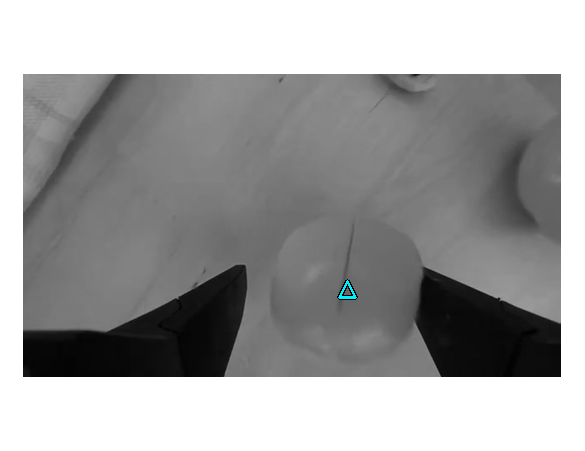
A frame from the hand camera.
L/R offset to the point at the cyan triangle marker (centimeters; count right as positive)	0.6
